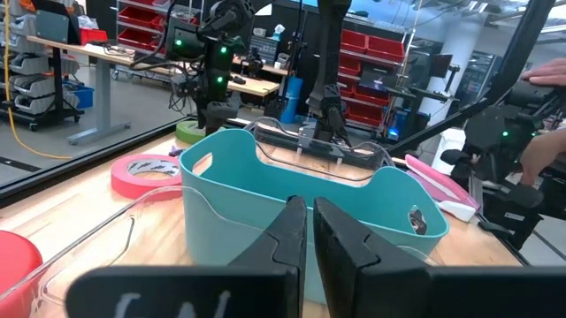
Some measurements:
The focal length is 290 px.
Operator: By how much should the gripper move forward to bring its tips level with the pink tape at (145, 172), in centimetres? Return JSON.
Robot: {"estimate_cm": 32.9}
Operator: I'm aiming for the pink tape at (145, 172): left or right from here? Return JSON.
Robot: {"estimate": "left"}
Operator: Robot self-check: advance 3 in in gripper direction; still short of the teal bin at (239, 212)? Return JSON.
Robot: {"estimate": true}
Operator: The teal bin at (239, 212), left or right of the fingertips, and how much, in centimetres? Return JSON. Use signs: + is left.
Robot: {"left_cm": 4.9}
